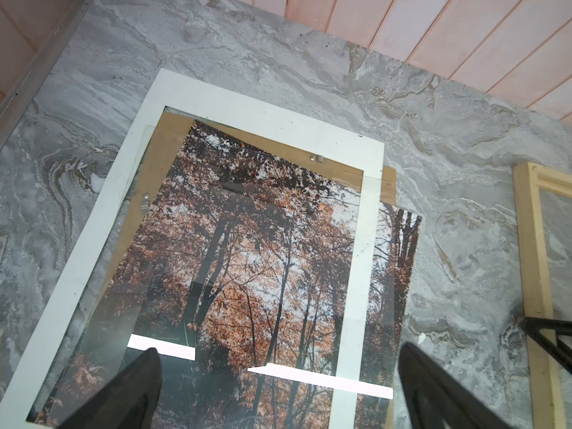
- From where this photo was taken, how far away is the white mat board @ (265, 107) in inches? Digits only.
= 12.3
- I'm trying to tell which is farther from the camera, the surface at (39, 402) or the surface at (171, 71).
= surface at (171, 71)
- If I'm looking through this camera, how far away is the surface at (218, 297) in inches? Digits only.
= 9.4
- depth check: the surface at (7, 235) beyond the surface at (491, 169)? Return a boolean.
= False
- Distance from the surface at (218, 297) to the white mat board @ (265, 107) in inches? Digits only.
= 8.8
